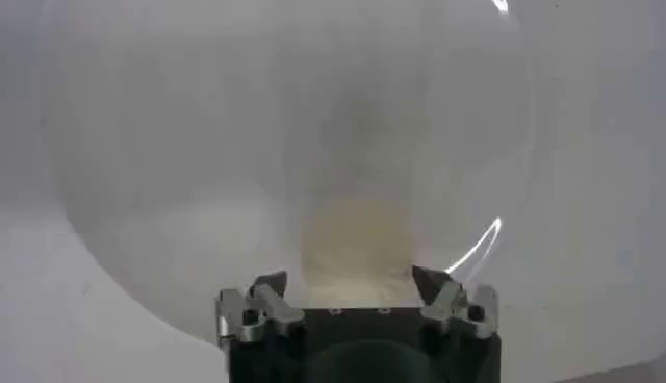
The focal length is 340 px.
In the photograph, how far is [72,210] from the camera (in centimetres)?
20.4

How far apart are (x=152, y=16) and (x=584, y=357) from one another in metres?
0.449

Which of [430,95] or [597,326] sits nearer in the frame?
[430,95]

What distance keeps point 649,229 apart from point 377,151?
28.0 centimetres

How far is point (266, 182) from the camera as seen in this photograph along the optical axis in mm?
230

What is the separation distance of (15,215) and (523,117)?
1.145 feet

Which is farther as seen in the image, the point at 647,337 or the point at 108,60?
the point at 647,337

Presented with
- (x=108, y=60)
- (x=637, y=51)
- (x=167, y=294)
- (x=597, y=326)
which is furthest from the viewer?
(x=597, y=326)

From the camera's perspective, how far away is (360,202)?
9.63 inches

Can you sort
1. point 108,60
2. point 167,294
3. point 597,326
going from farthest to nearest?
point 597,326
point 167,294
point 108,60

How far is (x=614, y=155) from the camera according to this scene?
29.4cm

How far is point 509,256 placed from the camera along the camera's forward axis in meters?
0.285

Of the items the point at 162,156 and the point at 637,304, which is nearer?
the point at 162,156

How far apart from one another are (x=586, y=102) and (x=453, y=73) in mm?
131

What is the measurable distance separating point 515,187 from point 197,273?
0.247m

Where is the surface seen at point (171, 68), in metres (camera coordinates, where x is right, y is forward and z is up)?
(-0.100, 0.205, 0.078)

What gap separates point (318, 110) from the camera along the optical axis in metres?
0.231

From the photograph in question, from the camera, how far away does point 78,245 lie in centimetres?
21.1

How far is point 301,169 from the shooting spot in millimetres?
234

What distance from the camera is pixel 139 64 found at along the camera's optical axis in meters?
0.200

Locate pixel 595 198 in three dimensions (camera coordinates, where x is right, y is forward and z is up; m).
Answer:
(0.229, 0.295, -0.002)

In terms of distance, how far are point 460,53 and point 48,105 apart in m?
0.261

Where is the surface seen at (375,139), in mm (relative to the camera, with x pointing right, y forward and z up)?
(28, 242, 40)
